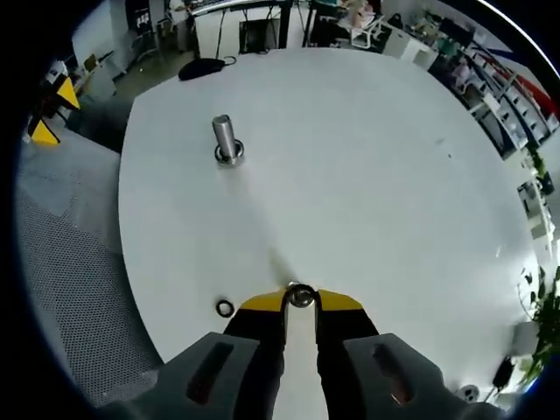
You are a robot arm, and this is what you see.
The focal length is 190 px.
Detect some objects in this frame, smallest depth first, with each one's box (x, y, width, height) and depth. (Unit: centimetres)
- silver metal bolt: [287, 282, 28, 26], 12.1 cm
- silver metal bolt: [213, 115, 31, 51], 19.3 cm
- black computer mouse: [178, 58, 48, 22], 28.9 cm

